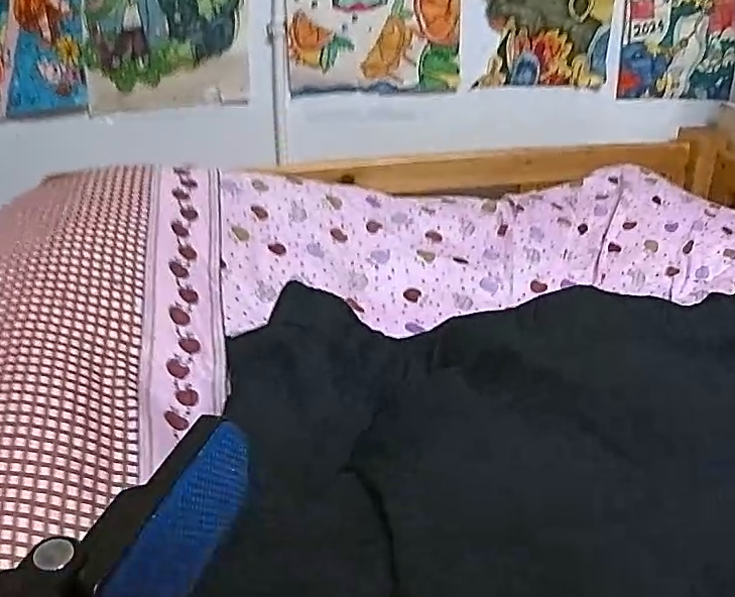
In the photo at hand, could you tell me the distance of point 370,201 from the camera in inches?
28.88

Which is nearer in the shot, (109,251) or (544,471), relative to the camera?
(544,471)

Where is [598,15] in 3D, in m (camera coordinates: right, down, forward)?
(0.357, -0.455, 0.877)

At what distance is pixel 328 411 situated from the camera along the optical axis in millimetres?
364

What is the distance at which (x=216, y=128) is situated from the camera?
89.9cm

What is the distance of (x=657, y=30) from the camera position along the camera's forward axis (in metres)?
0.898

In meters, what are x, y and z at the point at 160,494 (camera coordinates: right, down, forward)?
(-0.033, 0.031, 0.091)

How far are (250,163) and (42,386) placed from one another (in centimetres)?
59.8

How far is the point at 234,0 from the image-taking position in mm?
805

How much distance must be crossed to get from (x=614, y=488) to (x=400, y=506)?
110 millimetres

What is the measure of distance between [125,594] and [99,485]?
0.335 meters

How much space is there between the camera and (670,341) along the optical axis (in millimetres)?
391

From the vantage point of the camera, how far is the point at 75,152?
34.60 inches

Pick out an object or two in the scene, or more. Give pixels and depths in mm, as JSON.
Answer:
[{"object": "pink apple-print bed sheet", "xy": [513, 238], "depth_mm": 703}, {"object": "red-checked cover", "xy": [8, 350], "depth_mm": 420}, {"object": "large black garment", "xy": [565, 481], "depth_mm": 302}]

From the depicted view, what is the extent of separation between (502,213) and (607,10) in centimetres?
43.8

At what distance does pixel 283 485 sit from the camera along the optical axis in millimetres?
314

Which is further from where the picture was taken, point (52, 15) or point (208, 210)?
point (52, 15)

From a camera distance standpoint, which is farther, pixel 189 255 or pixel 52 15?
pixel 52 15
